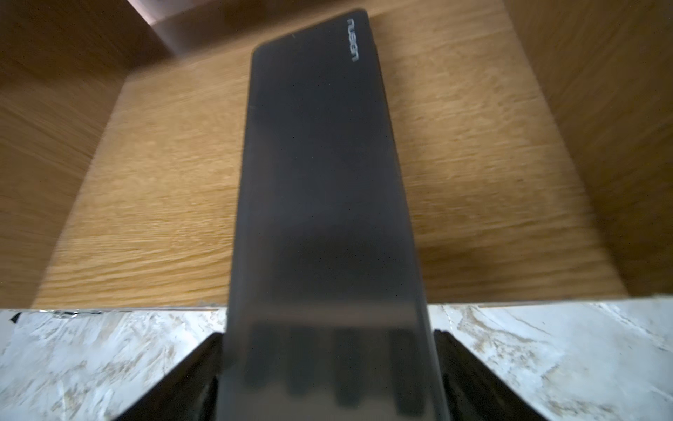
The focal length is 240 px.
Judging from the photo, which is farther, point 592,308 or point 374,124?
point 592,308

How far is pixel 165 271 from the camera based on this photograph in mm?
131

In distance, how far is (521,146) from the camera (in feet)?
0.338

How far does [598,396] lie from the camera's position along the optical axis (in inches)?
7.41

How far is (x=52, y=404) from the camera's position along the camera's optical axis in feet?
1.061

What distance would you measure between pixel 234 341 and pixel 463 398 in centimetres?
7.5

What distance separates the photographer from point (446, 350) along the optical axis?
0.264 feet

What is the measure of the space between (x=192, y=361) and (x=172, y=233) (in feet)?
0.278

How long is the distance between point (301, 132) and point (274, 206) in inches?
1.36

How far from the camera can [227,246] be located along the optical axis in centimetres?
12.6

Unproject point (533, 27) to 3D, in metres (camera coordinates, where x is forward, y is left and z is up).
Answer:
(0.111, -0.095, 0.079)

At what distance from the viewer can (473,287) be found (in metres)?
0.090

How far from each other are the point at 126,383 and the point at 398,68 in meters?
0.449

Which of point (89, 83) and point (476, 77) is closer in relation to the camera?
point (476, 77)

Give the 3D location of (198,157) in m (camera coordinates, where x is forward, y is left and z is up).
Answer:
(0.156, 0.088, 0.032)

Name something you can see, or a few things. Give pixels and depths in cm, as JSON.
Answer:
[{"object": "black pencil case", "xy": [320, 182], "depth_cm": 9.4}]

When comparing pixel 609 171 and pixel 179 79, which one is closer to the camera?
pixel 609 171

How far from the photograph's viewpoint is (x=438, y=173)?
4.28 inches
